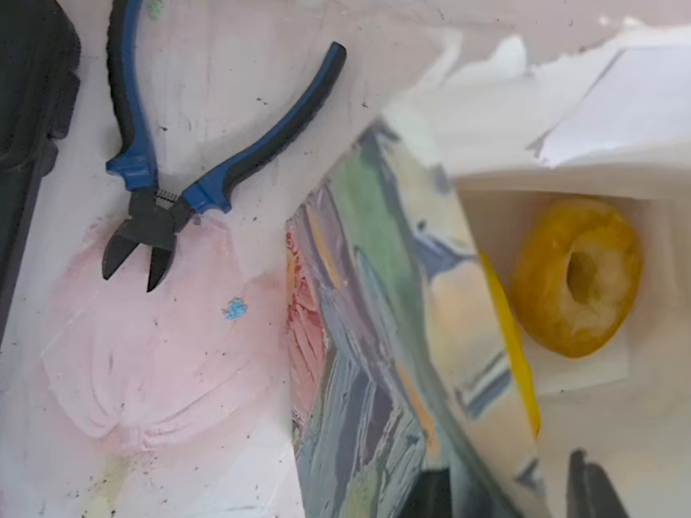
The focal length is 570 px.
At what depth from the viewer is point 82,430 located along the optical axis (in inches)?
12.41

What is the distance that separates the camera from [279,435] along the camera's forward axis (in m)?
0.325

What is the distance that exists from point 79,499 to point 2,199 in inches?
5.17

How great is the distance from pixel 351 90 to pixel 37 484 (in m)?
0.223

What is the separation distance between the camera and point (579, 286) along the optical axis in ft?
0.922

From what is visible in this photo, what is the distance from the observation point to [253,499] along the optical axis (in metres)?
0.324

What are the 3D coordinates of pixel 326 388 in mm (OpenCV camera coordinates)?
(-3, 36, 191)

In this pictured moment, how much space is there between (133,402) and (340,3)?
219 millimetres

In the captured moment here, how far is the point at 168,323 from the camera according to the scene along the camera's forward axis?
319 millimetres

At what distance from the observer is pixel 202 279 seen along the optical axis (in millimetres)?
321

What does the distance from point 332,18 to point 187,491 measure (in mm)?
239

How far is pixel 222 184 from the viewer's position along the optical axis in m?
0.303

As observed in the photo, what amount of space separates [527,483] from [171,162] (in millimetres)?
276

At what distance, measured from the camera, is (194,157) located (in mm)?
321

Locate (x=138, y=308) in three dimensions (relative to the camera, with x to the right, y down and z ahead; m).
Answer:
(-0.092, 0.019, 0.318)

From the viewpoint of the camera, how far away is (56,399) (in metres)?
0.314

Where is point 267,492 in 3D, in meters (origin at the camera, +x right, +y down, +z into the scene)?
(-0.033, 0.107, 0.325)
